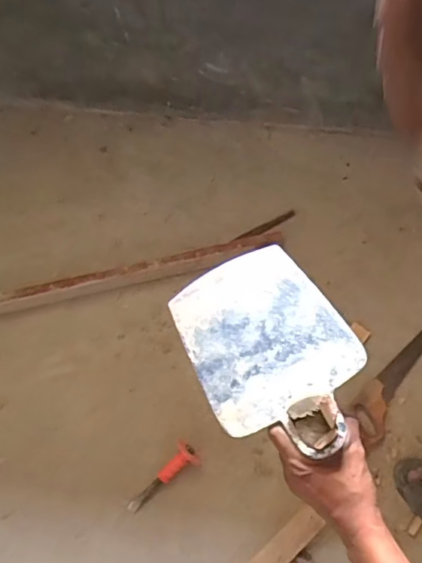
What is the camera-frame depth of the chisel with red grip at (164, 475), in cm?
115.3
